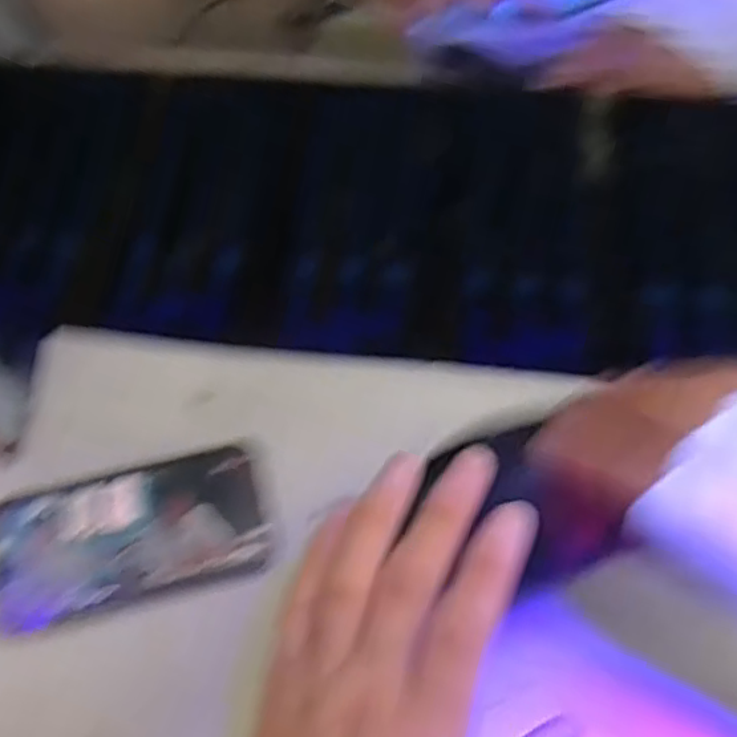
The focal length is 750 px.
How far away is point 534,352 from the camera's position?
572 millimetres

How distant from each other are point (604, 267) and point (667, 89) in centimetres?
22.8

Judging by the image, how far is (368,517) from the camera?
0.28m

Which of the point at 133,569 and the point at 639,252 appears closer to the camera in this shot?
the point at 133,569

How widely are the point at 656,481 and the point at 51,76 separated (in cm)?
52.8

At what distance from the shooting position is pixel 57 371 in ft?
1.54

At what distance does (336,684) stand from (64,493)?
24.0 centimetres

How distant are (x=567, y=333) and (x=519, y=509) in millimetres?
329

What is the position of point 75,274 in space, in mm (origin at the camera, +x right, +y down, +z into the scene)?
(-242, -78, 607)

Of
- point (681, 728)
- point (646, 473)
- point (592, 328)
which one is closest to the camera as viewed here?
point (646, 473)

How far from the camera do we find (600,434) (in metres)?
0.32

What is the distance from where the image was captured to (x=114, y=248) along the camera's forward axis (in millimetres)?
617

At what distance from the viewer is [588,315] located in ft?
1.92

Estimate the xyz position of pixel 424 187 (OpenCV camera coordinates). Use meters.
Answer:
(0.047, -0.154, 0.640)

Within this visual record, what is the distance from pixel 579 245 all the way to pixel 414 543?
0.41 m

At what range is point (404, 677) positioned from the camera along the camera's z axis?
0.852 feet

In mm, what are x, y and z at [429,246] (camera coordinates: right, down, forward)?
(50, -101, 618)

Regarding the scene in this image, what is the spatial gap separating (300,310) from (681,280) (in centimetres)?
30.2

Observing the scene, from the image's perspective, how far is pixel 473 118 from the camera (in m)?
0.64

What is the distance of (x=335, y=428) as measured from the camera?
18.93 inches

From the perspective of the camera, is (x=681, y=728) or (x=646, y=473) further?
(x=681, y=728)

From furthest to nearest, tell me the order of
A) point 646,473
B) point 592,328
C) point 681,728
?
1. point 592,328
2. point 681,728
3. point 646,473

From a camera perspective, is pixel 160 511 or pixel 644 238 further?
pixel 644 238
